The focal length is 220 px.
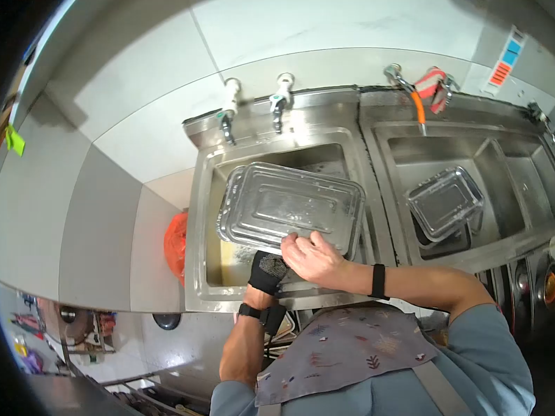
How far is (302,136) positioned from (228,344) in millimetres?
648

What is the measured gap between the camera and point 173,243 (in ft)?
3.050

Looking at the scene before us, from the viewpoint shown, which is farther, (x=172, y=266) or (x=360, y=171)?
(x=172, y=266)

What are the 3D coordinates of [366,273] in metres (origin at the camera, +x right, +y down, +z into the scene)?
(0.159, 0.120, 0.355)

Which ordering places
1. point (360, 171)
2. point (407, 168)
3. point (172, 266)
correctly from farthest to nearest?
point (172, 266) > point (407, 168) > point (360, 171)

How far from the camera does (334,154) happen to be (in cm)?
67.4

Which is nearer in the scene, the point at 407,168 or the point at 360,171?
the point at 360,171

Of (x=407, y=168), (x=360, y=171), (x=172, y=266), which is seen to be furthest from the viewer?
(x=172, y=266)

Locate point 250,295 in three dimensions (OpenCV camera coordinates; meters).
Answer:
(-0.065, 0.193, 0.448)

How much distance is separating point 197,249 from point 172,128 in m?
0.471

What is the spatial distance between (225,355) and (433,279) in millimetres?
423

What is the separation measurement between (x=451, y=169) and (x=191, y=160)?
99.1 cm

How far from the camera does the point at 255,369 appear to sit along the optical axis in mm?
353

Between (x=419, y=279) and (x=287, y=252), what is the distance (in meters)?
0.247

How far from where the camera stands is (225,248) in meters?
0.719

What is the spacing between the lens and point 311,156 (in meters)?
0.706

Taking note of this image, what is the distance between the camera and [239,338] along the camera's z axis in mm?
379

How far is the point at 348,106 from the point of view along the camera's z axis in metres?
0.637

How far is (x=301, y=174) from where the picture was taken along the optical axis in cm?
48.9

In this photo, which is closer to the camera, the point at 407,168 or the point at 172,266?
the point at 407,168

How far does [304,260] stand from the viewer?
0.390 metres

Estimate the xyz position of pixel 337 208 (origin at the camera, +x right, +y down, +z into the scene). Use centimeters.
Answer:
(12.6, 0.1, 44.6)

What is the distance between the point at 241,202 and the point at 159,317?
1866 mm
